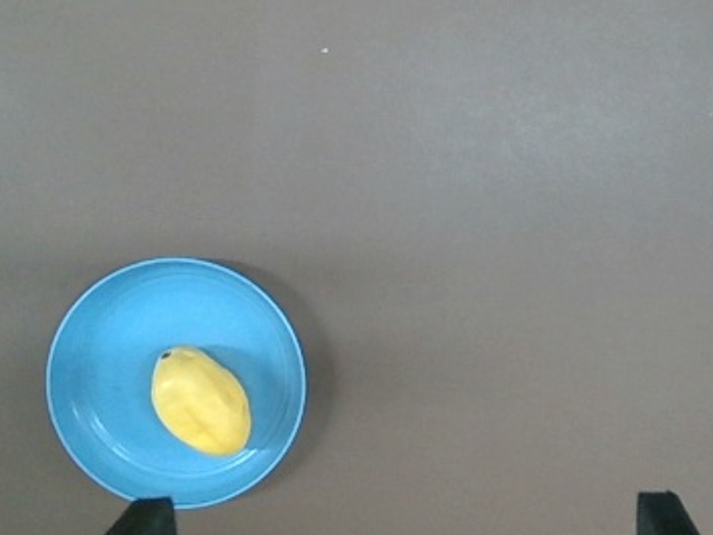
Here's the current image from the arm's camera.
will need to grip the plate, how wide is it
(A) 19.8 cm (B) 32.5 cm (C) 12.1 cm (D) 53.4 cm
(A) 19.8 cm

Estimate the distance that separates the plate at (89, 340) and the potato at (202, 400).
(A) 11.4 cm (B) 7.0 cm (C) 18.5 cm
(A) 11.4 cm

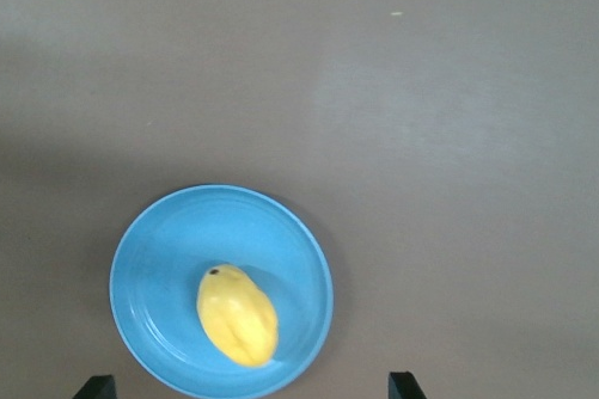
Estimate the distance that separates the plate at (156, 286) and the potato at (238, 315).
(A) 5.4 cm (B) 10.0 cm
(B) 10.0 cm

